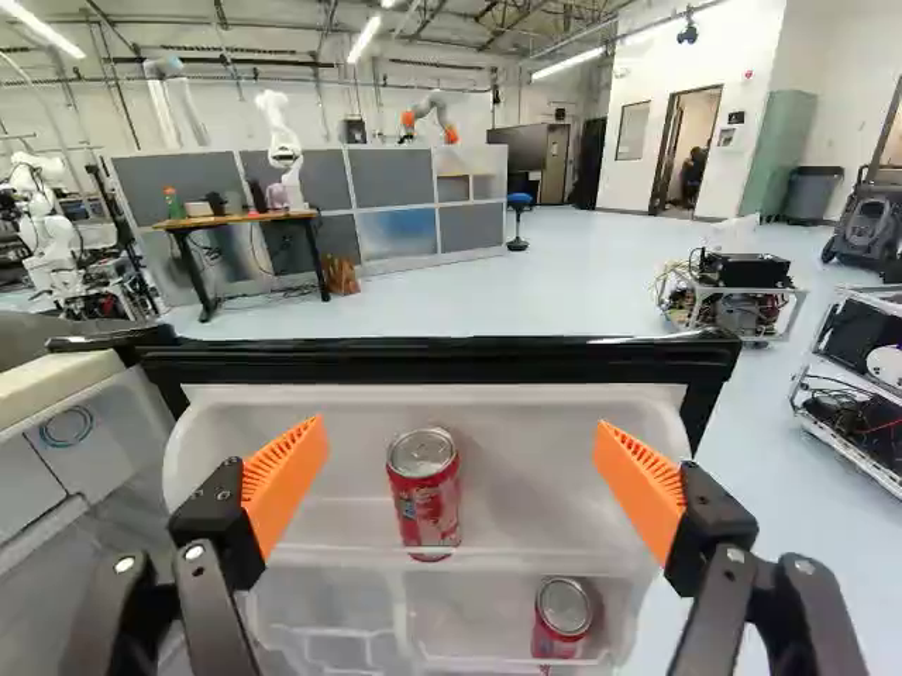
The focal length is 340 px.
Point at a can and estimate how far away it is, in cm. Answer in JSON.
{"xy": [424, 461], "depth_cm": 25.0}
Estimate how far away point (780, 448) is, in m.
1.224
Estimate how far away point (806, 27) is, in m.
4.600
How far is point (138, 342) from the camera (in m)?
0.269
